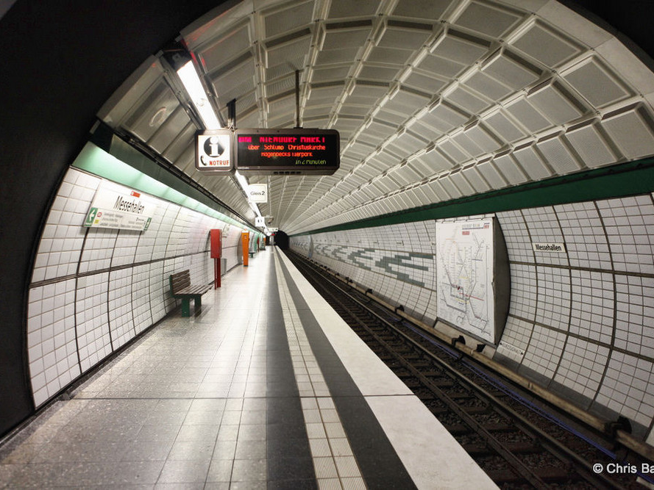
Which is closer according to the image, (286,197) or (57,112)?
(57,112)

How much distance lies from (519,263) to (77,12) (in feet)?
21.2

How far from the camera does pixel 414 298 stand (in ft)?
31.1

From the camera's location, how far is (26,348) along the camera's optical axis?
9.68 feet

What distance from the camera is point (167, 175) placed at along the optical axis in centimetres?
530

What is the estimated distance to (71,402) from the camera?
337 cm

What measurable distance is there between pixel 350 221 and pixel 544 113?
38.1 ft

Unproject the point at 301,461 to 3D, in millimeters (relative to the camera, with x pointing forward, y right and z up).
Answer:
(2534, -215, -1810)

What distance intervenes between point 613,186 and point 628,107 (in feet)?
3.04

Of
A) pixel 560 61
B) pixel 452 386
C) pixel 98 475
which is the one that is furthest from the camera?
pixel 452 386

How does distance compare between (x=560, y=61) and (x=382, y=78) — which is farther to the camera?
(x=382, y=78)

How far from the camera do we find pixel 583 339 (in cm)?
432

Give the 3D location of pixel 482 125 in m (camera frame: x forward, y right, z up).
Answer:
(4.66, 2.38, 1.82)

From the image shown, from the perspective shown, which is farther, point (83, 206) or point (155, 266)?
point (155, 266)

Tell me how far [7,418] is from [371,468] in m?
3.25

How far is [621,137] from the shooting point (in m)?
3.16

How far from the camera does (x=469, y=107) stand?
14.8 feet

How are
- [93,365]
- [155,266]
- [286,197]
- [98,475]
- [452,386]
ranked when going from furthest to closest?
[286,197], [155,266], [452,386], [93,365], [98,475]

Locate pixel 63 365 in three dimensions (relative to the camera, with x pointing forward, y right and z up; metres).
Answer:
(3.50, -3.04, -1.40)

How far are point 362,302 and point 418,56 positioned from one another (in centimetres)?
996

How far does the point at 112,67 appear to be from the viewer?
256 cm

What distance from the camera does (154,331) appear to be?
6.04 m

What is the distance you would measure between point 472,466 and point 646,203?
3293 mm
